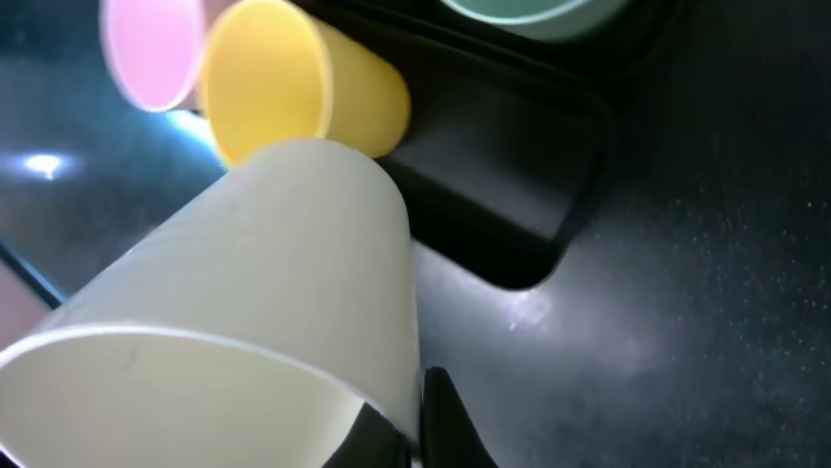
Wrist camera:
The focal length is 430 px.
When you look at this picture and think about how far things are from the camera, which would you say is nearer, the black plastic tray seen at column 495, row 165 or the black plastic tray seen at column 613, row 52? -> black plastic tray seen at column 613, row 52
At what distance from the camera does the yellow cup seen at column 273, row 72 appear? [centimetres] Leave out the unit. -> 19.7
